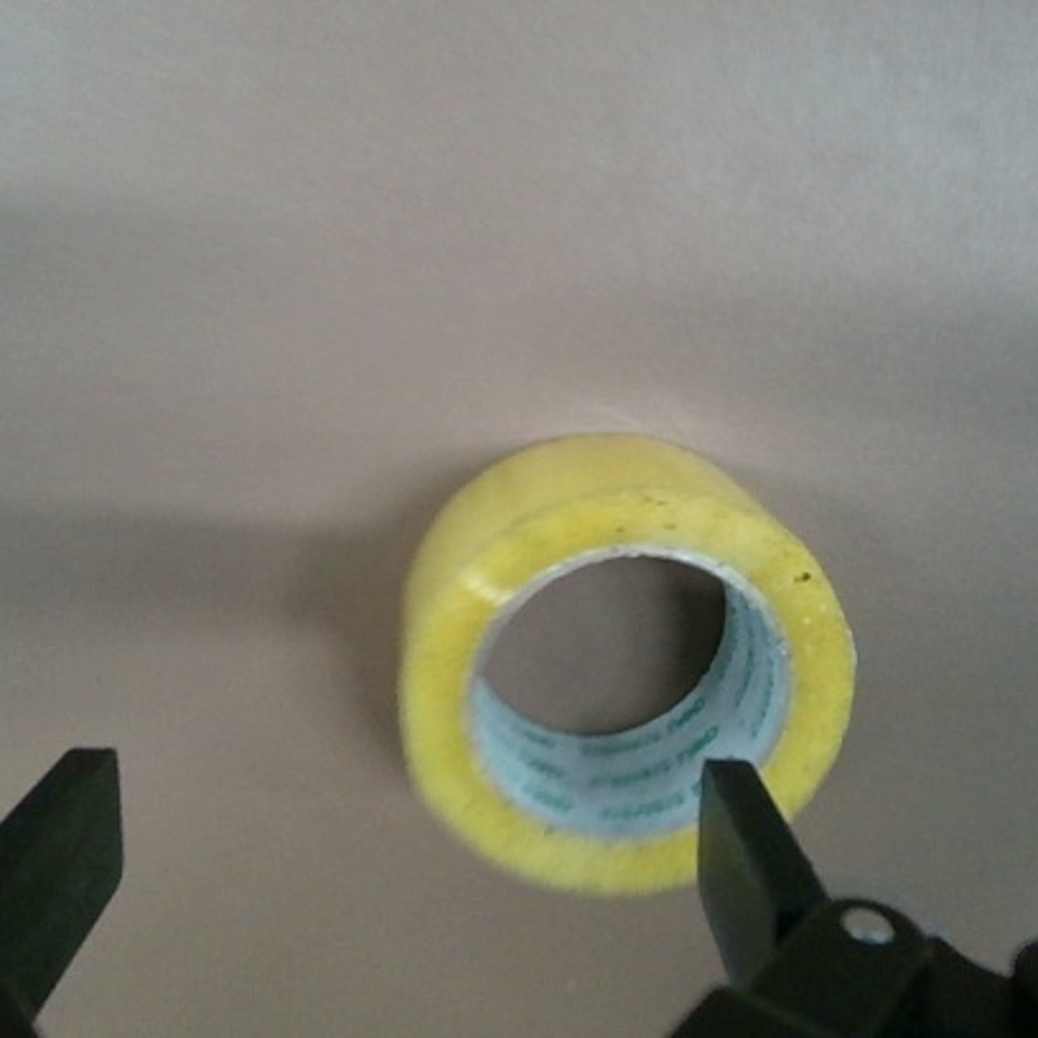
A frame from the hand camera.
For my lab report, what is the width of the tape?
Approximately 109 mm.
How far does the tape lie from the point of view of this shot?
Approximately 256 mm.
